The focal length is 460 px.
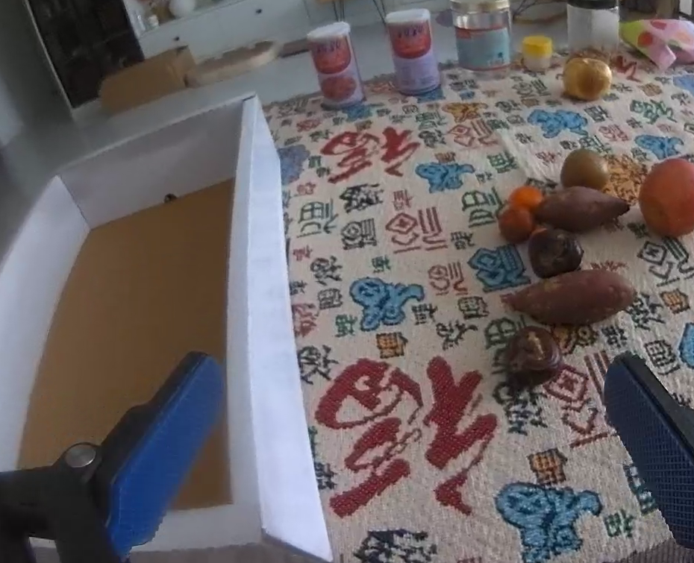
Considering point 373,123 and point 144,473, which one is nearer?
point 144,473

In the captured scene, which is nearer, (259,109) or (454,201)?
(454,201)

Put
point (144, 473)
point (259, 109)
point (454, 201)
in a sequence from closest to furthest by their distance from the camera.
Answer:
point (144, 473) → point (454, 201) → point (259, 109)

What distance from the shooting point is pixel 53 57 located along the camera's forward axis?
8.760ft

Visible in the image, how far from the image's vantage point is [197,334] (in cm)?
40.5

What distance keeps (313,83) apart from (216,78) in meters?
0.787

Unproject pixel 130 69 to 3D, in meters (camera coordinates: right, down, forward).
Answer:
(-1.445, -1.292, 2.507)

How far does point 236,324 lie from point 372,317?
0.453 feet

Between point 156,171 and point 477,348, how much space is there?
0.441m

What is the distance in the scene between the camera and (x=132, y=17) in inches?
100.24

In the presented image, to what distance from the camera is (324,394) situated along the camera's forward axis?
33.6cm

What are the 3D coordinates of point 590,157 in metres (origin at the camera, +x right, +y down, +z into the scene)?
(0.225, -0.112, 0.374)

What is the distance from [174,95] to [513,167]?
2669 millimetres

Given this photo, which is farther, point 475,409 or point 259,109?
point 259,109

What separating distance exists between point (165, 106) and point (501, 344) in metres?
2.713

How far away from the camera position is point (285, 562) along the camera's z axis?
22.7 cm

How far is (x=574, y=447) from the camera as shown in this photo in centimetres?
25.6

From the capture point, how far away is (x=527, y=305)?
1.051ft

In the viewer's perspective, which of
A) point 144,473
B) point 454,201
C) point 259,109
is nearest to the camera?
point 144,473

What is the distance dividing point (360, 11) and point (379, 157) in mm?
2503

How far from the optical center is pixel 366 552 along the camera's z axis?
24.9 cm

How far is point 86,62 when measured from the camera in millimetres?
2735

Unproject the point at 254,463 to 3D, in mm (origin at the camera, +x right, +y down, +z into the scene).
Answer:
(-46, 86, 204)
